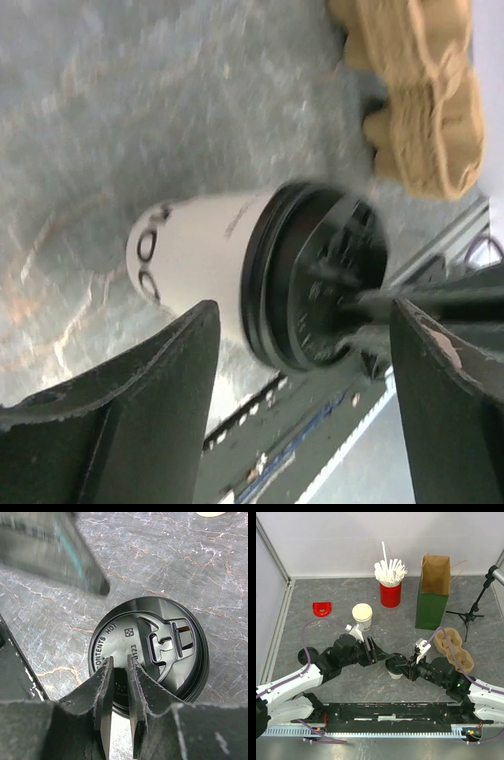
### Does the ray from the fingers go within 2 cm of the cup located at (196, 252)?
No.

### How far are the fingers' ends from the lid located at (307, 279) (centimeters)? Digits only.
3.2

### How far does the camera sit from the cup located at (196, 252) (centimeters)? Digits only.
19.7

